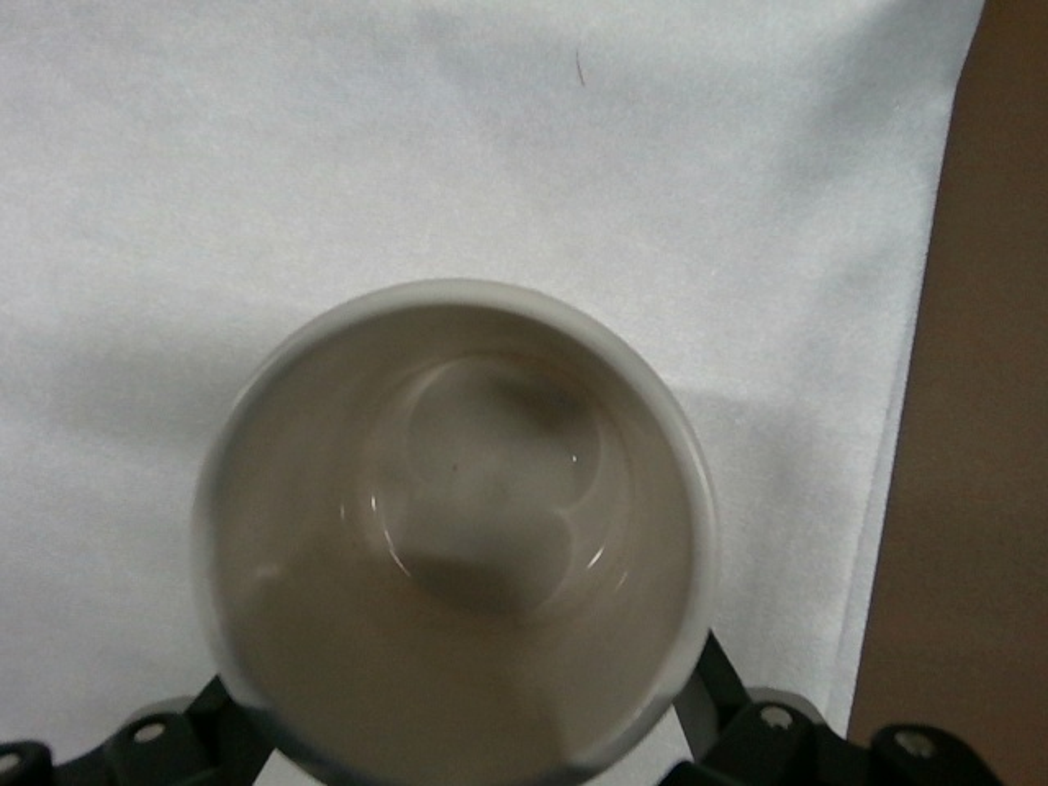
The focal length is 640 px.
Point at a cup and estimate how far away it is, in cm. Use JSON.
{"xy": [456, 539], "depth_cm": 19.0}
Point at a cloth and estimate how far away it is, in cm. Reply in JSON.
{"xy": [704, 172], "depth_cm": 19.2}
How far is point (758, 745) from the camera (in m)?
0.10
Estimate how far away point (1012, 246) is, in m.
0.19
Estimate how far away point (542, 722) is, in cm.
13.2
